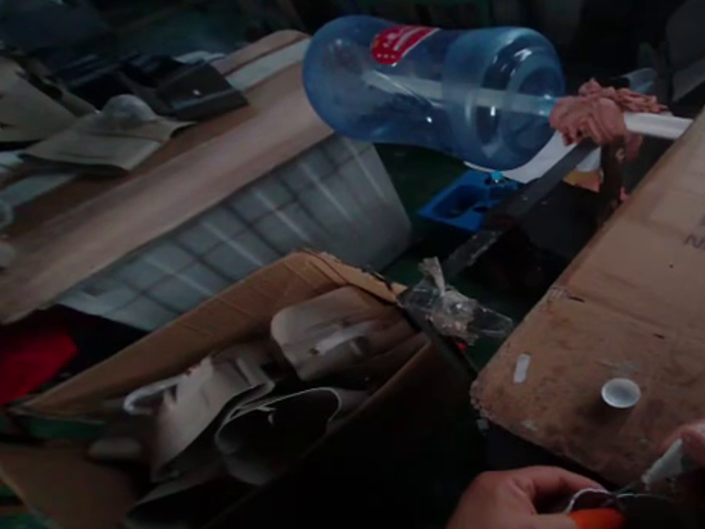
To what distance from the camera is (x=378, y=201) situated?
50.32 inches

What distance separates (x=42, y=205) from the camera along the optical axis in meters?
1.22

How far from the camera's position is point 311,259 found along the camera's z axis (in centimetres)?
109.5

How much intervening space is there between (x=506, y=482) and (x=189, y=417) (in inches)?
32.06

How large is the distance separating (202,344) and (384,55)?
805mm

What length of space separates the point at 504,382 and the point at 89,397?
0.97 metres

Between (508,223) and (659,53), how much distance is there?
0.79 metres

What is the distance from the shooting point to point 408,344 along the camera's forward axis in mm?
927

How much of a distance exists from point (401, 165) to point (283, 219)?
860 mm

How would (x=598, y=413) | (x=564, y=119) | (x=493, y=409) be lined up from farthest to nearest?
(x=564, y=119) > (x=493, y=409) > (x=598, y=413)

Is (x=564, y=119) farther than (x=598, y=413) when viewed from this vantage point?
Yes

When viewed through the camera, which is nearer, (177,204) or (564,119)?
(564,119)

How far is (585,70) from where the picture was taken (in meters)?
1.51

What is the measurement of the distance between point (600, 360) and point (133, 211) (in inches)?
35.07

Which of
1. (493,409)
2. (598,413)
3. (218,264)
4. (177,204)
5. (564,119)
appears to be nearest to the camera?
(598,413)

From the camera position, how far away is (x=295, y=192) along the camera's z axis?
3.690 ft

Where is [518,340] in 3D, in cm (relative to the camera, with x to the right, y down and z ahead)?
(15.0, 9.3, 41.9)

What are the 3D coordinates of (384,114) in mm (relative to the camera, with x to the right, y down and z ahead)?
(63, -339, 877)

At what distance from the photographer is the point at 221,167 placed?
3.462 feet

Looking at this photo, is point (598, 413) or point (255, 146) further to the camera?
point (255, 146)

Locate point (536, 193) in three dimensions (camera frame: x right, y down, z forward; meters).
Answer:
(0.229, -0.124, 0.584)

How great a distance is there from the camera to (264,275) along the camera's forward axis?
1106 millimetres

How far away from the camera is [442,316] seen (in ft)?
1.58
